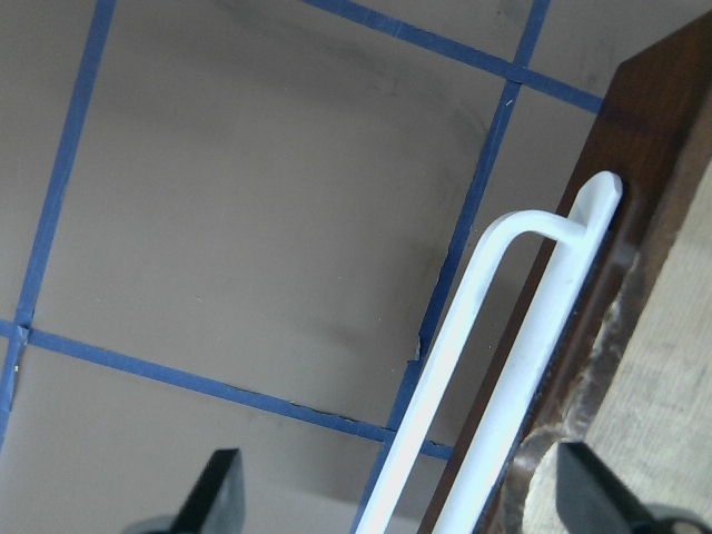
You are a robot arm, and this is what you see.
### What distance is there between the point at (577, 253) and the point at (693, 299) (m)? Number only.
0.072

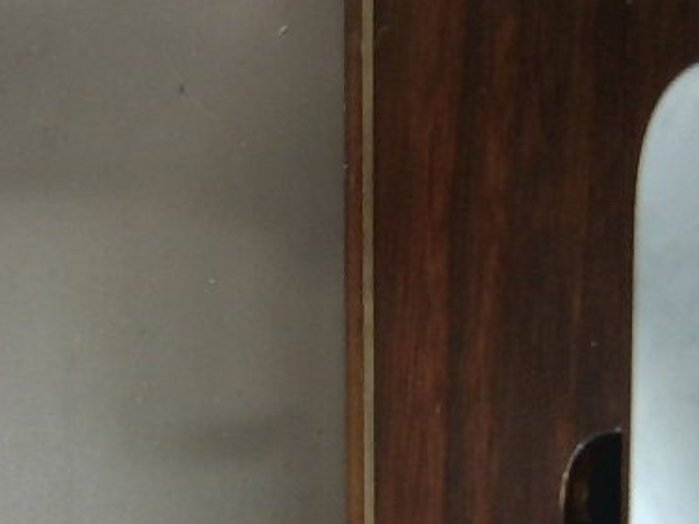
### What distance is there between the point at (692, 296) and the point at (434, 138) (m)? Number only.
0.120

